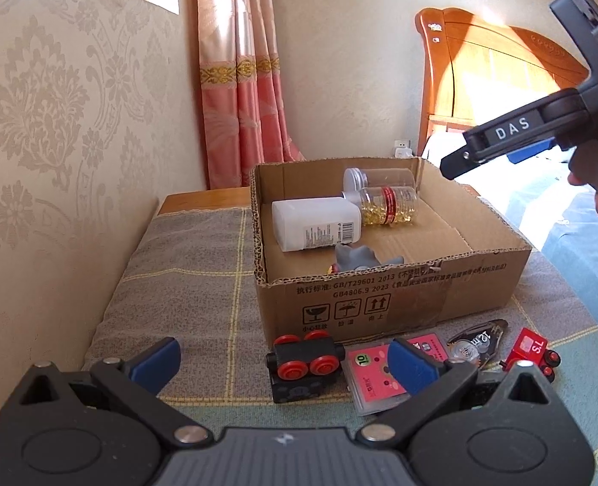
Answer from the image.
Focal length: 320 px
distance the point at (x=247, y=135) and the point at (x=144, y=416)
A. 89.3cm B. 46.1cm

A

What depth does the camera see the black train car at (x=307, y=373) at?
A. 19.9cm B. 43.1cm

A

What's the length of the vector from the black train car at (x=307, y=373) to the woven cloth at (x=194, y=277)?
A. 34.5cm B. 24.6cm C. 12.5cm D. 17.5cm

D

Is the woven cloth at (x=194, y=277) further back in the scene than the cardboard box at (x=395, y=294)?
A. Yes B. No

A

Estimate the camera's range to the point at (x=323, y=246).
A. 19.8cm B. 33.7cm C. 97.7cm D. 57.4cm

B

